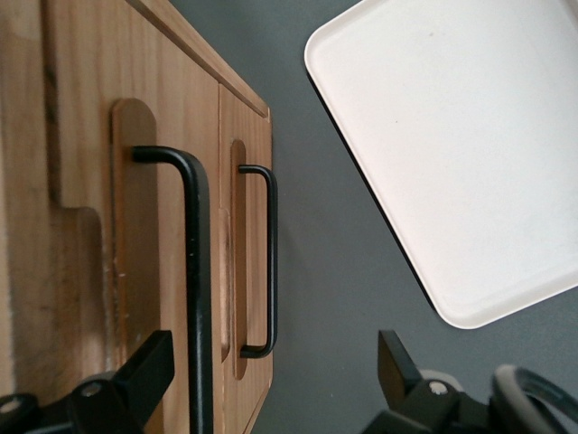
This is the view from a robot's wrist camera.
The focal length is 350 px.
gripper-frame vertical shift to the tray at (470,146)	Up 0.102 meters
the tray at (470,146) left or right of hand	Right
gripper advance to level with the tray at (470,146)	0.241 meters
